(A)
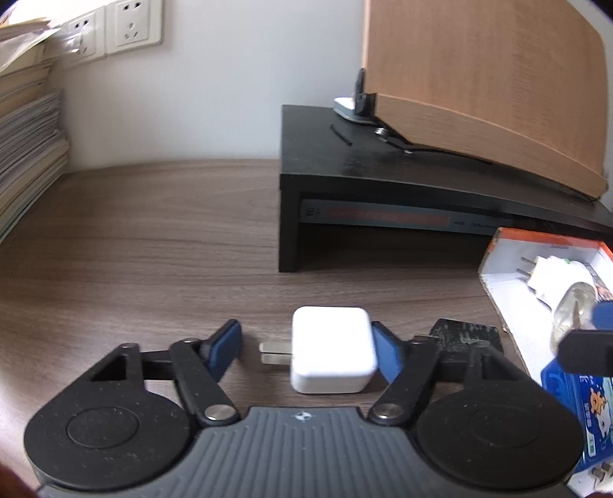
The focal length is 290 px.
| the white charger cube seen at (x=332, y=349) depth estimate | 12.4 cm |
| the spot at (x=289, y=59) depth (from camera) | 27.6 cm |
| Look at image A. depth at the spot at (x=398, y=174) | 16.8 cm |
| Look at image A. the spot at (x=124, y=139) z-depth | 31.5 cm |
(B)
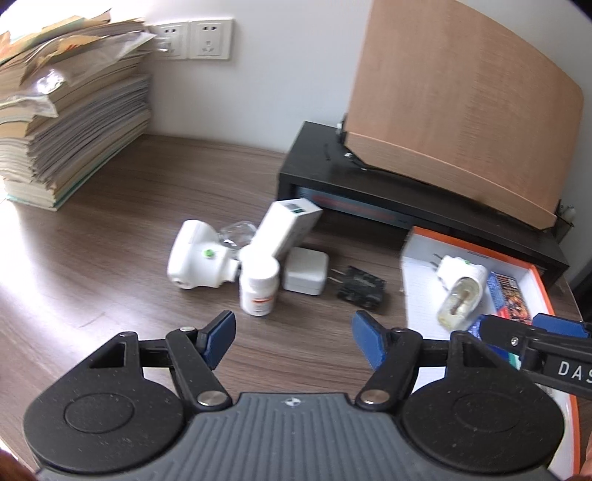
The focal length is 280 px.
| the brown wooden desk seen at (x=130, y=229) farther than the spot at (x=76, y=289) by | 7.2 cm |
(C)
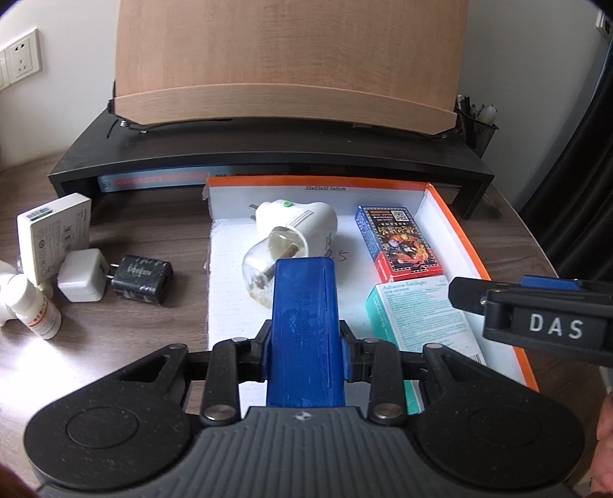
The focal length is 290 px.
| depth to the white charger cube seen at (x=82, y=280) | 17.9 cm |
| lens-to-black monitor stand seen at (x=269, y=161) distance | 23.5 cm |
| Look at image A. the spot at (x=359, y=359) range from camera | 12.0 cm |
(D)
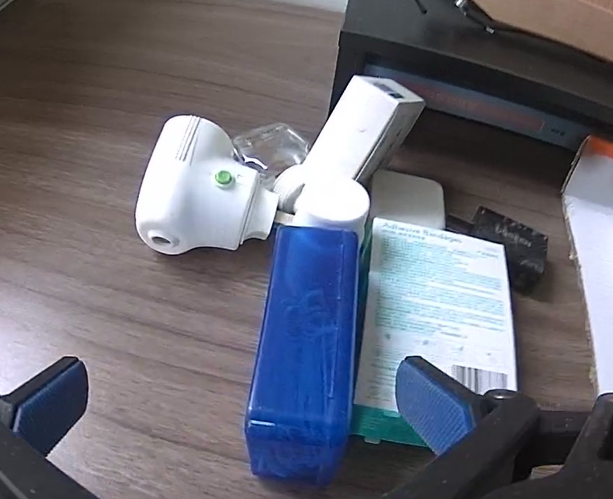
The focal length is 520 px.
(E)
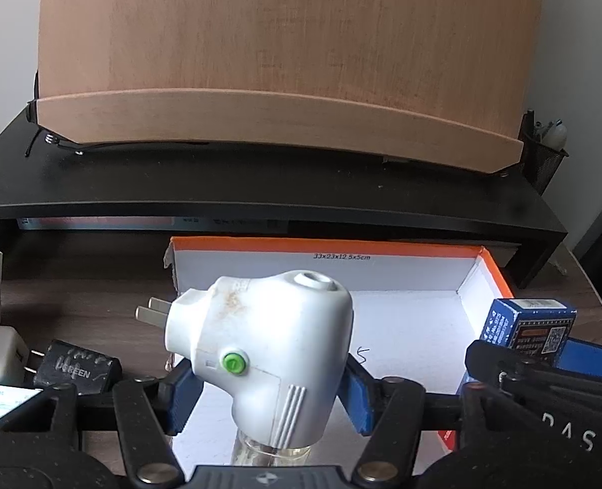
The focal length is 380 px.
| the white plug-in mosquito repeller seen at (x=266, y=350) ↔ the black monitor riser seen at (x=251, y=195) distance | 12.2 cm |
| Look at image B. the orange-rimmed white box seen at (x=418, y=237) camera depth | 31.1 cm |
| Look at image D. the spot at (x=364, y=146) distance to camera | 23.2 cm |
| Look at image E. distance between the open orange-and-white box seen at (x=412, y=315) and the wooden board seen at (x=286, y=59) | 20.0 cm |
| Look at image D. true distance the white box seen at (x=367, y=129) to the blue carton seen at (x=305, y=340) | 10.8 cm |
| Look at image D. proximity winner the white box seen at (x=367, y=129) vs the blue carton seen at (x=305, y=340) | the blue carton |
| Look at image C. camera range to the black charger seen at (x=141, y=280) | 19.6 cm |
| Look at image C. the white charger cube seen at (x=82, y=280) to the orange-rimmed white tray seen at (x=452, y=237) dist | 33.0 cm |
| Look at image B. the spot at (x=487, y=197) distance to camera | 31.1 cm |
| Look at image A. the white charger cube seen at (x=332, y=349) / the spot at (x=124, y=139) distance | 38.8 cm |
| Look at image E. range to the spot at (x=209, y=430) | 18.0 cm |
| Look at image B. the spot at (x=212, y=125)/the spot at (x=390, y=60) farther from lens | the spot at (x=212, y=125) |
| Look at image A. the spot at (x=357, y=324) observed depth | 13.6 cm |
